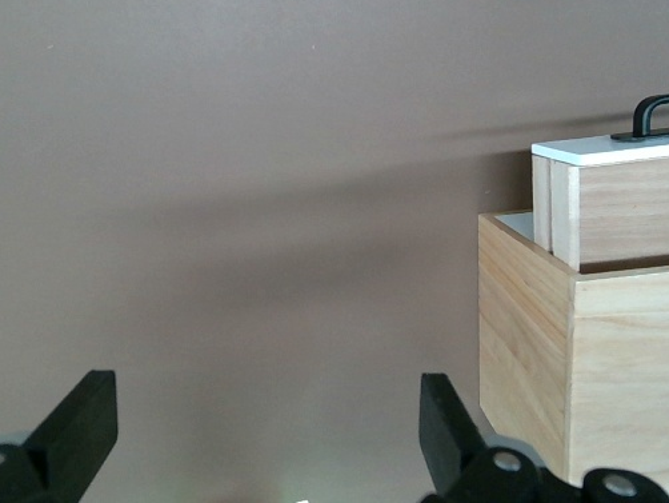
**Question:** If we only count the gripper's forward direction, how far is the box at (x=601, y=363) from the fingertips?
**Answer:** 246 mm forward.

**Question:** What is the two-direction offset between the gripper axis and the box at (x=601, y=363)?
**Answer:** The gripper should go 254 mm to the right and 102 mm down.

